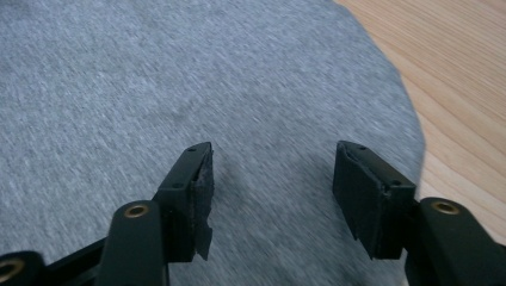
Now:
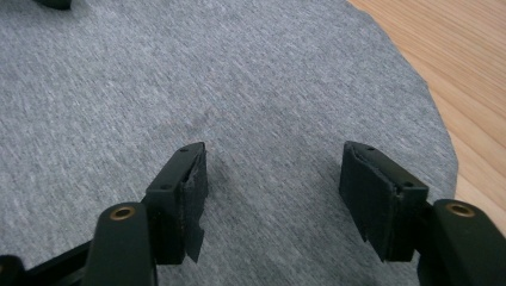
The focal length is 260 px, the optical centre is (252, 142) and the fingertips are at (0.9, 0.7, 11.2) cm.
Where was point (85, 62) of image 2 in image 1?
[75, 54]
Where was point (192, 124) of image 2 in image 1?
[178, 112]
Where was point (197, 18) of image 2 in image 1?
[183, 13]
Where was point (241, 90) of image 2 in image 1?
[224, 80]
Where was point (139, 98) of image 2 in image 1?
[128, 88]
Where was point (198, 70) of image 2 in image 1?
[184, 61]
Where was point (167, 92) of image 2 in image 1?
[155, 82]
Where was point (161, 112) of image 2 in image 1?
[149, 101]
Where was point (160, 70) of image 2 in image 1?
[147, 61]
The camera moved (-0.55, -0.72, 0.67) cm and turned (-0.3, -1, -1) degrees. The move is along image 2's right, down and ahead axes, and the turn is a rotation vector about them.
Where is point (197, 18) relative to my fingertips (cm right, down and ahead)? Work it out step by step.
Same point in image 1: (183, 13)
Lens distortion: small
Corrected for the turn = (183, 13) rotated by (0.3, 1, 1) degrees = (190, 11)
Disparity in x = 190 - 197 = -7 px, too small to triangulate
Depth ≈ 14.7 cm
Right of the camera = (x - centre x) × depth / focal length = (197 - 252) × 14.7 / 260 = -3.1 cm
Down from the camera = (y - centre y) × depth / focal length = (18 - 142) × 14.7 / 260 = -7.0 cm
From the fingertips = (right, down, depth) - fingertips = (-3.1, -7.0, 14.7) - (0.9, 0.7, 11.2) = (-4.0, -7.7, 3.5) cm
Between the fingers? no
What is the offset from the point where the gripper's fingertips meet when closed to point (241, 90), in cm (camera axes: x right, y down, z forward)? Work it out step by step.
Same point in image 1: (224, 80)
Lens distortion: small
Corrected for the turn = (224, 80) rotated by (0.3, 1, 1) degrees = (230, 78)
Disparity in y = 78 - 90 = -12 px
Pixels from centre = 78 - 142 = -64 px
Depth = (focal length × move down - pixels from centre × move ahead) / disparity = (260 × (-0.72) - (-64) × 0.67) / (-12) = (-187.2 - (-42.88)) / (-12) = -144.32 / (-12) = 12.0 cm
Right of the camera = (x - centre x) × depth / focal length = (241 - 252) × 12.0 / 260 = -0.5 cm
Down from the camera = (y - centre y) × depth / focal length = (90 - 142) × 12.0 / 260 = -2.4 cm
From the fingertips = (right, down, depth) - fingertips = (-0.5, -2.4, 12.0) - (0.9, 0.7, 11.2) = (-1.4, -3.1, 0.8) cm
Between the fingers? no
